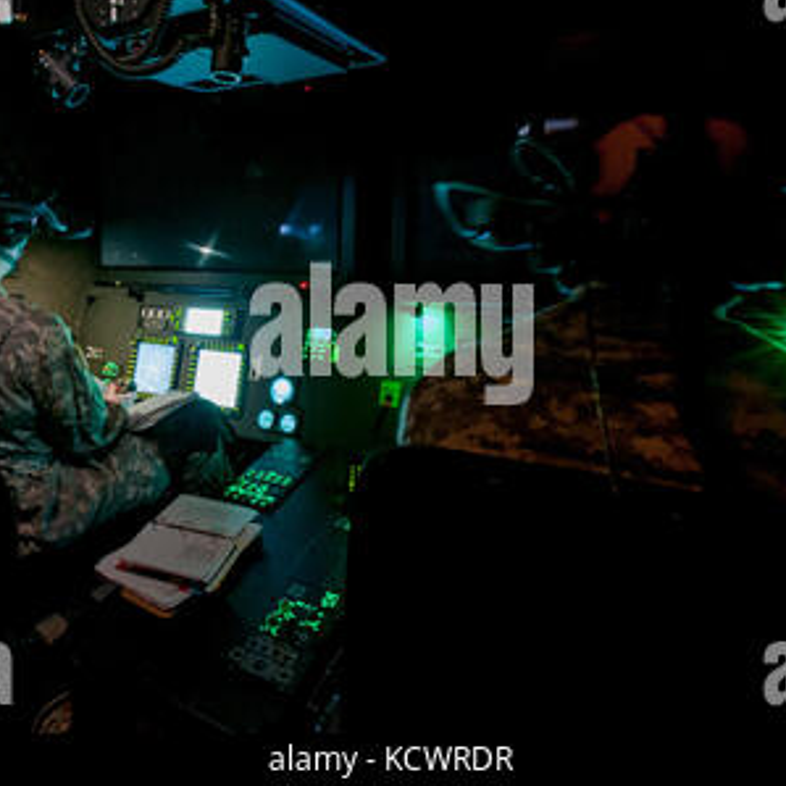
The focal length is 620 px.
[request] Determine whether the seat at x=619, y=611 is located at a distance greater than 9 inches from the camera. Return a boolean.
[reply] True
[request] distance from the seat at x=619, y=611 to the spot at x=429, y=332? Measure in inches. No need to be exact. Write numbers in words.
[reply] Thirty-six inches
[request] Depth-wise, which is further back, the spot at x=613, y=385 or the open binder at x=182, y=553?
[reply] The open binder at x=182, y=553
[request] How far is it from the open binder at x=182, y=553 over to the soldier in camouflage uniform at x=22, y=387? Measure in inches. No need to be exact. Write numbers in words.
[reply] Eighteen inches
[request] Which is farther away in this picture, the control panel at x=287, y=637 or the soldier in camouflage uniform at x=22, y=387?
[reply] The soldier in camouflage uniform
